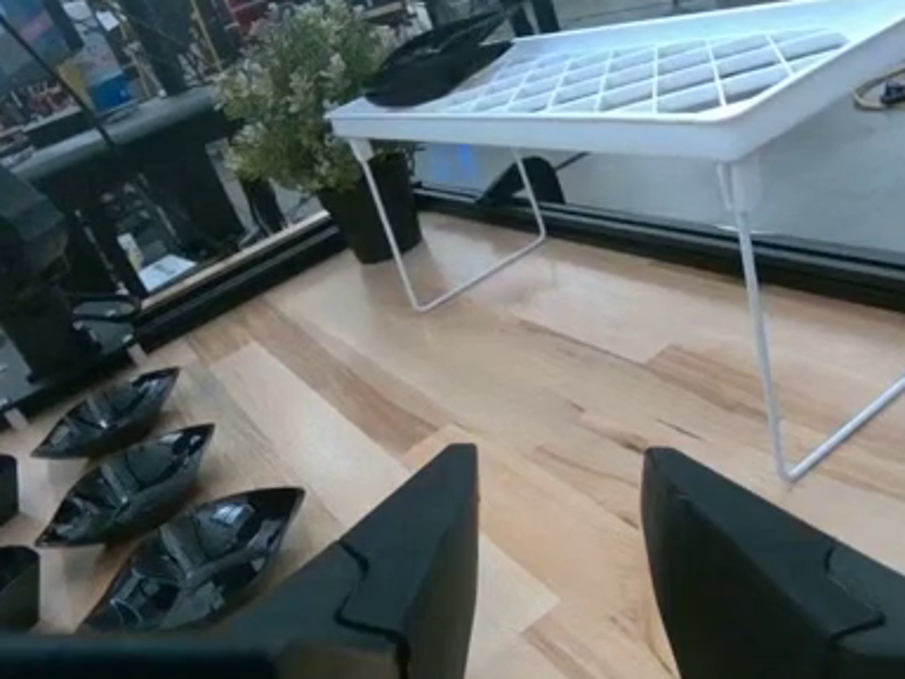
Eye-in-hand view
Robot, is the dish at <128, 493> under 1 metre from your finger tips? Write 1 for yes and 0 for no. 1
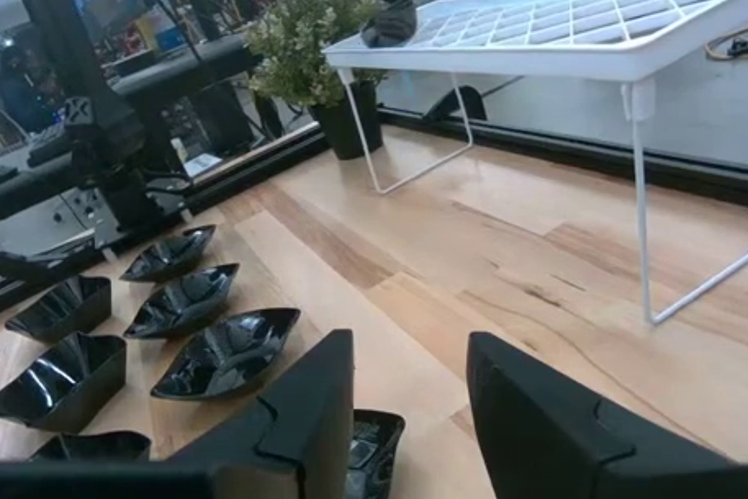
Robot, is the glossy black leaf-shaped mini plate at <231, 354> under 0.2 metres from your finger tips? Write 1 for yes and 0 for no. 0
